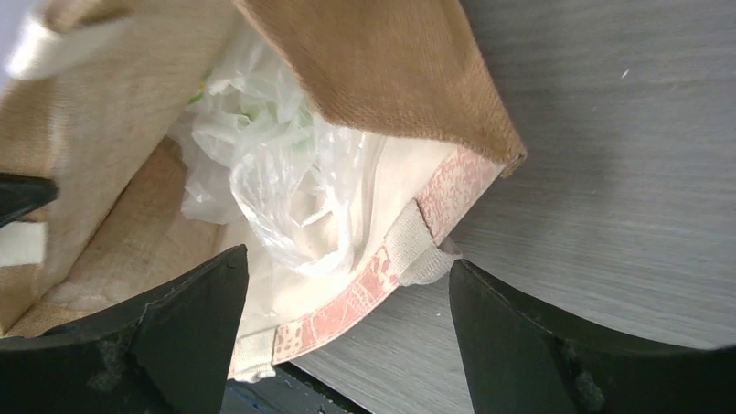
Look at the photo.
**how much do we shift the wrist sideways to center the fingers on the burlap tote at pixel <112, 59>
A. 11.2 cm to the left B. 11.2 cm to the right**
A. 11.2 cm to the left

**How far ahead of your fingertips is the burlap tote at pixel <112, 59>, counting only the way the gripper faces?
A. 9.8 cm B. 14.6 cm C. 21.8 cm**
A. 9.8 cm

